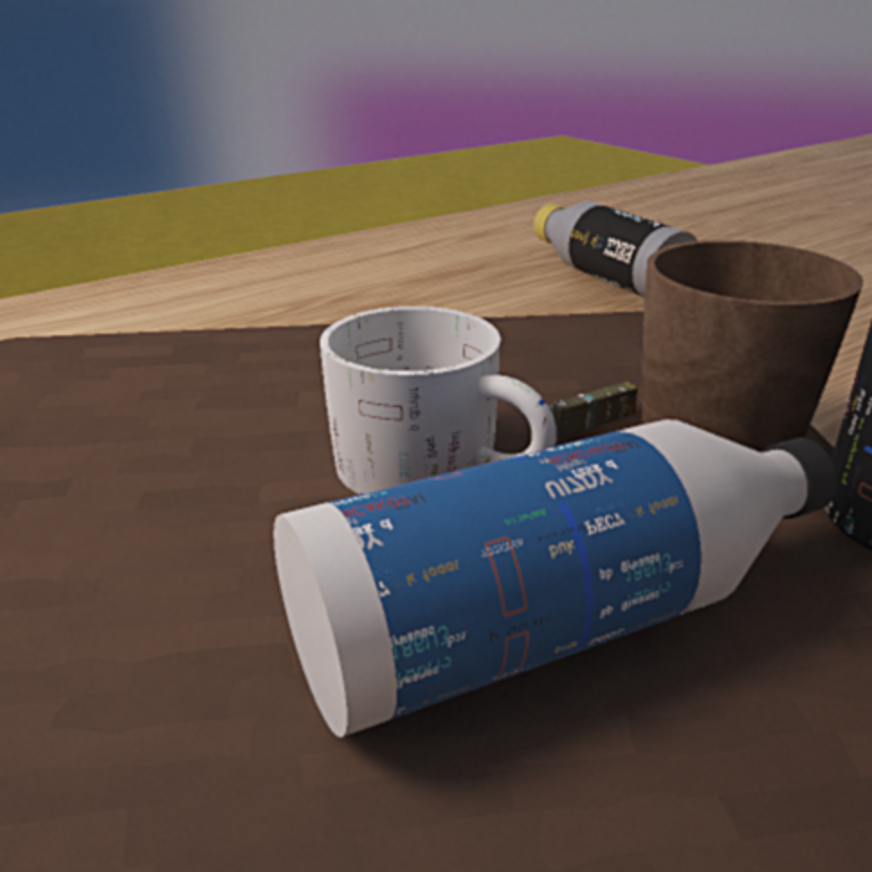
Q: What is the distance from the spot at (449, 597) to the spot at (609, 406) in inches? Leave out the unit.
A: 9
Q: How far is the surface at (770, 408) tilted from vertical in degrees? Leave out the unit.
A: 6
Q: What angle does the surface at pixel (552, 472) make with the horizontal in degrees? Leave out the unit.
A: 5
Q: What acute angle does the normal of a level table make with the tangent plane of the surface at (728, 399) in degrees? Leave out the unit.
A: 6
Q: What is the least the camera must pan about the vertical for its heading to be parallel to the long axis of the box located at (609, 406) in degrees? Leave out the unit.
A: 60
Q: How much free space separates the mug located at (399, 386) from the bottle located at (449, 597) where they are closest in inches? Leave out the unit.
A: 1
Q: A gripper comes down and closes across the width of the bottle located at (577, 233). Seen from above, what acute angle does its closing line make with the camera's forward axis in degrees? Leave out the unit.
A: 59
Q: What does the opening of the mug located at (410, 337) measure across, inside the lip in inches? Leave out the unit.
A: 3
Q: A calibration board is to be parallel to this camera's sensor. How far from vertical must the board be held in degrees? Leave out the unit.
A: 28
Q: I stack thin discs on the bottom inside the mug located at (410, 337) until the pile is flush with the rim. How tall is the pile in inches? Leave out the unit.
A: 2
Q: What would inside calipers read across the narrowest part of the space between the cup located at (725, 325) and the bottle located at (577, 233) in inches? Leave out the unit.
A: 6
